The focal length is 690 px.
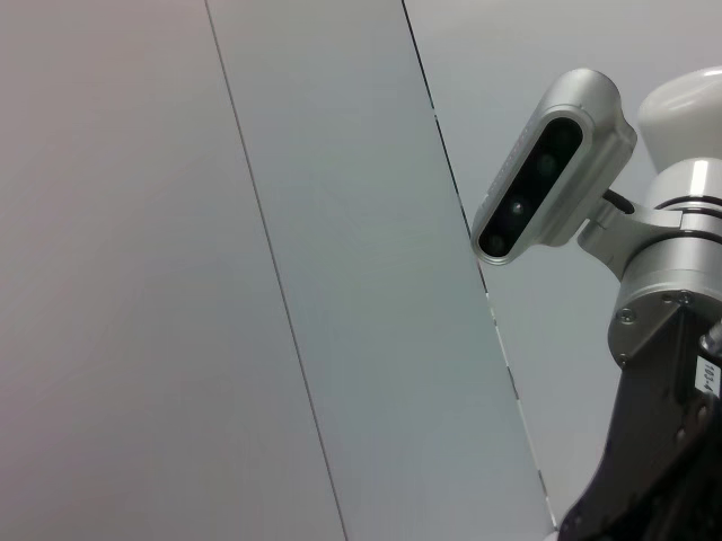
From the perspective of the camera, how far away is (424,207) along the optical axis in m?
0.83

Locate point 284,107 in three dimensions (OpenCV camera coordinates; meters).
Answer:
(-0.066, -0.160, 0.663)

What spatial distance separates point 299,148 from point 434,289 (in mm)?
242

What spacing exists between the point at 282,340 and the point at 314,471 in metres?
0.11

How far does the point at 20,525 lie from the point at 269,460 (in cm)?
19.0

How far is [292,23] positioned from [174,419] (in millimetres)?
439

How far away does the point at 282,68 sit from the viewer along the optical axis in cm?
67.6

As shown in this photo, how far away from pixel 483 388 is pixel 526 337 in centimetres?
9.8

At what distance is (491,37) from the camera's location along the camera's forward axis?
832 mm

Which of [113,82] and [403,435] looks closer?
[113,82]

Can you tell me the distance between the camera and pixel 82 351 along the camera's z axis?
1.372 ft

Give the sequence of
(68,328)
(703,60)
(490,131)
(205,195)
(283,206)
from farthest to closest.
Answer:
(490,131)
(703,60)
(283,206)
(205,195)
(68,328)

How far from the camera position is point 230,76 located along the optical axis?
24.16 inches

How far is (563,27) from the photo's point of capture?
789mm

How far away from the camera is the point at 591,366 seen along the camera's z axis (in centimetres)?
84.0

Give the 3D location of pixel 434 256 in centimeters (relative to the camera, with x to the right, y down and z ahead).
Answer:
(9.7, -2.0, 81.7)

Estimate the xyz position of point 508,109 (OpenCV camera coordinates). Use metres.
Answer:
(0.188, -0.199, 0.838)

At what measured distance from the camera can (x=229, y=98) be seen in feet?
1.98

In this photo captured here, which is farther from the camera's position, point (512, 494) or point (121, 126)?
point (512, 494)

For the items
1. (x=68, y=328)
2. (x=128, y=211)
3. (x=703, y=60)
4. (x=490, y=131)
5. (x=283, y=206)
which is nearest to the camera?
(x=68, y=328)

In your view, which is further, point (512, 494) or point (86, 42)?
point (512, 494)

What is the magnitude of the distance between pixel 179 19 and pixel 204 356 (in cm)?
28.9

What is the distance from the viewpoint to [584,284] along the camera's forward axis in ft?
2.75
